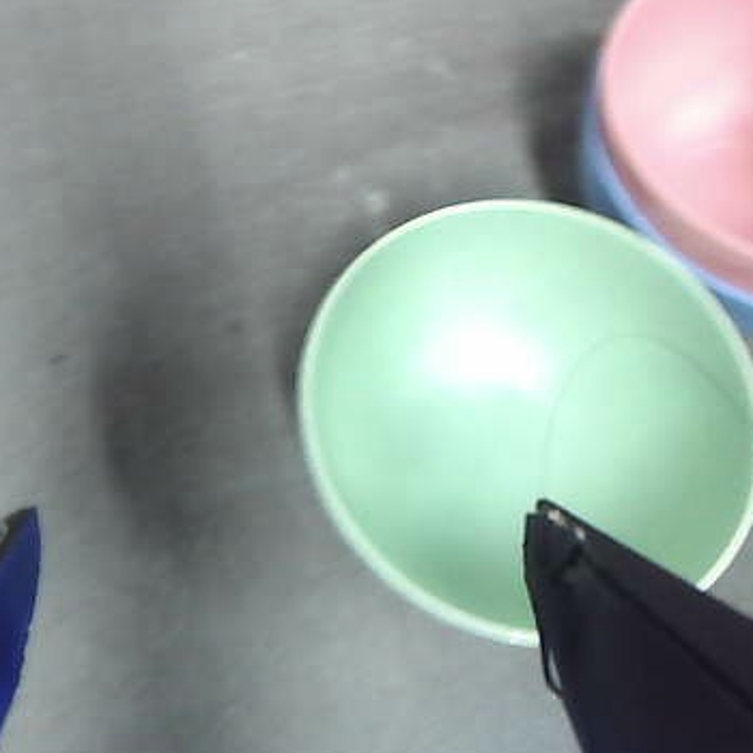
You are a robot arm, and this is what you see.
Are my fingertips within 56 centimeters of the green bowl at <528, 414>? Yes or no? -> yes
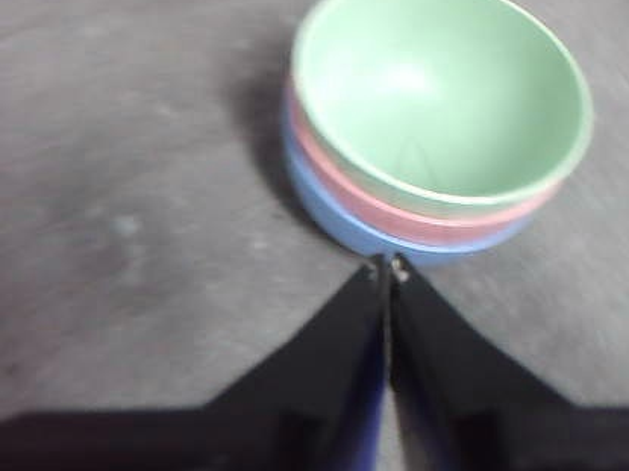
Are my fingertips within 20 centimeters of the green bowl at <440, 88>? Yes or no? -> no
